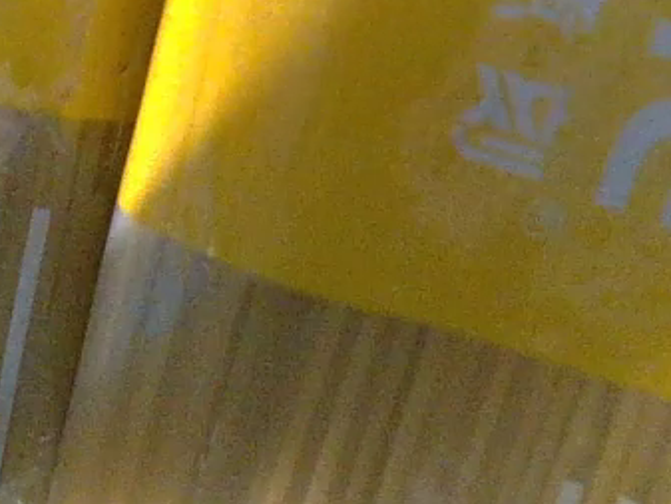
Q: Compute the displacement from the fingertips to the yellow pack at (576, 2) in the end-effector frame. Answer in a sentence.
A: To bring the fingertips to the yellow pack at (576, 2), the gripper must move 1.8 cm to the right, 5.3 cm up and 0.0 cm forward.
